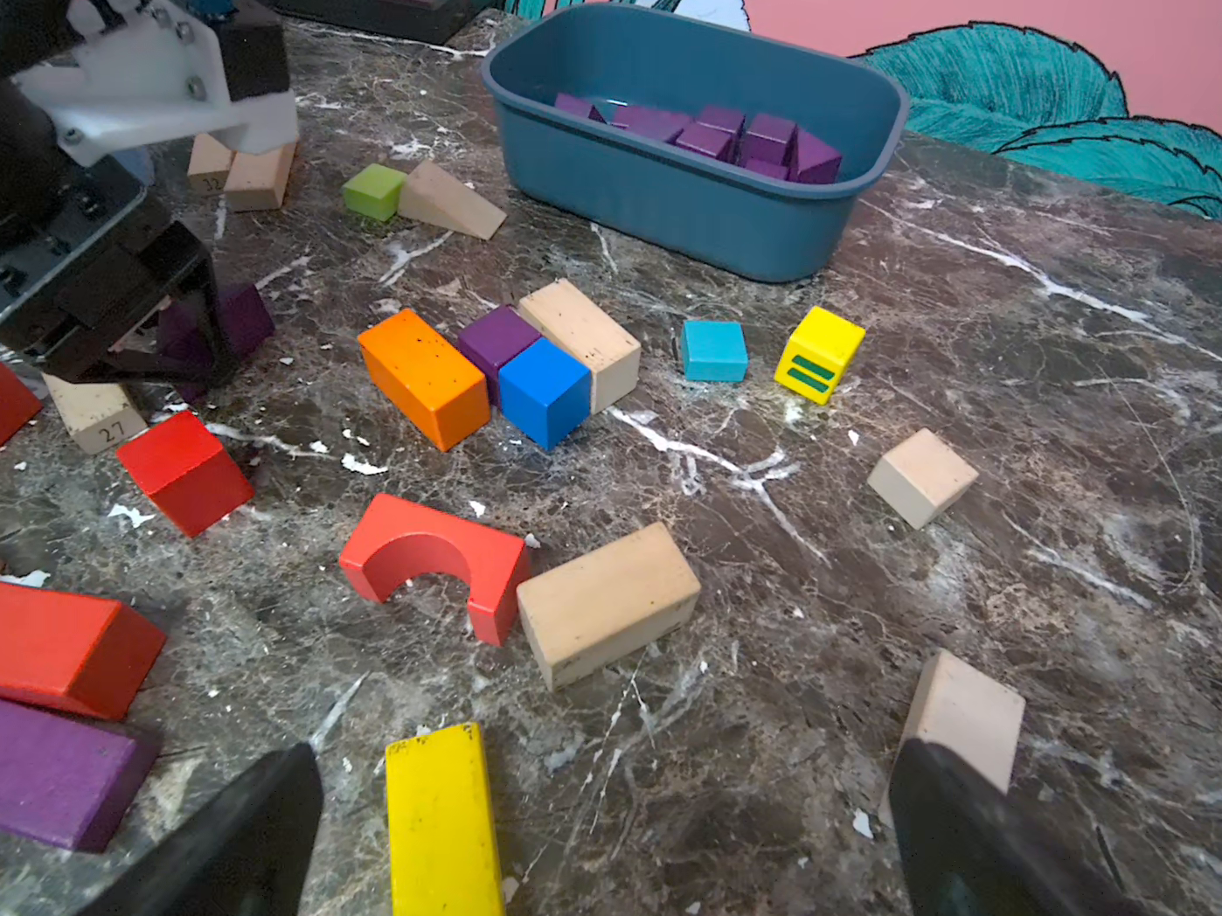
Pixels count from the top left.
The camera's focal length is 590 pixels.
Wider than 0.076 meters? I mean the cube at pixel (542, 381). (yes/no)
No.
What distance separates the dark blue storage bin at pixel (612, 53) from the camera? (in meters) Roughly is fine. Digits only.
0.44
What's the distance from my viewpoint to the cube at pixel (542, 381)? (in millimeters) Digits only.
261
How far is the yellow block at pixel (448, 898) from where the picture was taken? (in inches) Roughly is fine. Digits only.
7
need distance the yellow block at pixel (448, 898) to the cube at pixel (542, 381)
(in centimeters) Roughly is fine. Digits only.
18
